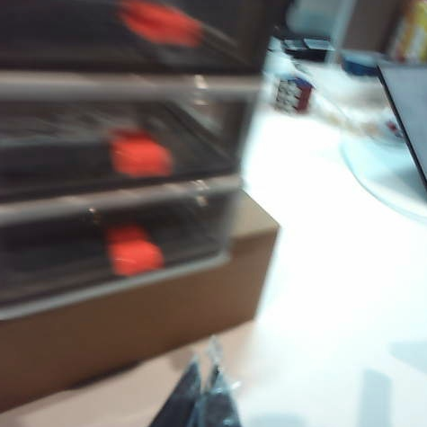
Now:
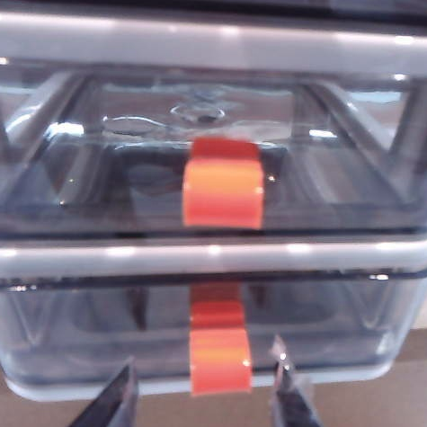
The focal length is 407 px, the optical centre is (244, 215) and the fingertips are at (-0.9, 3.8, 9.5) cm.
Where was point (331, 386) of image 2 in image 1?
[194, 277]
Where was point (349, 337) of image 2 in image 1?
[198, 240]
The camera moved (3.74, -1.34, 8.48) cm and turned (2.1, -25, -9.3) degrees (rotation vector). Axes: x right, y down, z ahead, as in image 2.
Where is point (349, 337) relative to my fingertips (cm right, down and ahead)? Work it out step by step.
In image 1: (198, 240)
Lens distortion: small
With the camera's turn undone = (198, 240) rotated by (-2.1, 25, 9.3) degrees = (375, 264)
Shift in y = 264 - 337 = -73 px
Pixels from centre = 264 - 215 = 49 px
Depth = (focal length · move down - pixels from centre · move ahead) / shift = (407 · (-1.34) - 49 · 8.48) / (-73) = (-545.38 - 415.52) / (-73) = -960.9 / (-73) = 13.2 cm
Right of the camera = (x - centre x) · depth / focal length = (349 - 244) · 13.2 / 407 = 3.4 cm
Down from the camera = (y - centre y) · depth / focal length = (337 - 215) · 13.2 / 407 = 4.0 cm
Offset = (right, down, depth) - fingertips = (3.4, 4.0, 13.2) - (-0.9, 3.8, 9.5) = (4.3, 0.2, 3.7) cm
Between the fingers? no
